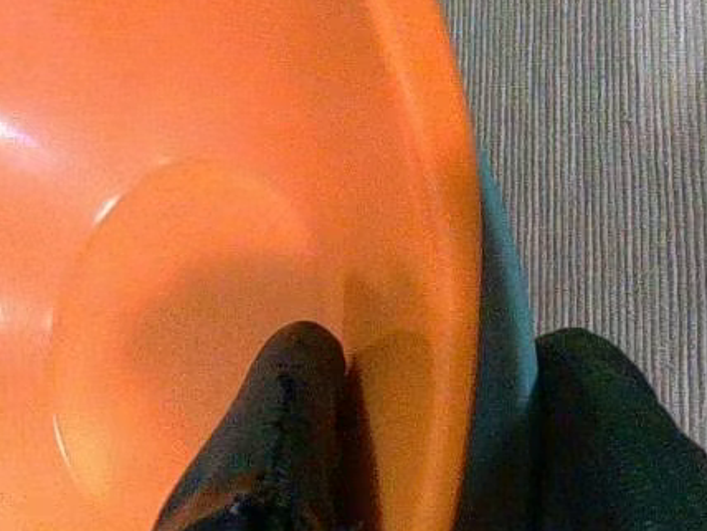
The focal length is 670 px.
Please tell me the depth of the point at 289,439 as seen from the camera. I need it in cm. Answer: 7.1
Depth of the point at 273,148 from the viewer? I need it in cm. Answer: 12.9
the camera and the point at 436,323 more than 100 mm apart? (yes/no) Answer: no
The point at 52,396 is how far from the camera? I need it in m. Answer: 0.167
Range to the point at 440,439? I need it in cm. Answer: 6.9
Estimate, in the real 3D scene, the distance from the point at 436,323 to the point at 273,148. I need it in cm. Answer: 6.7
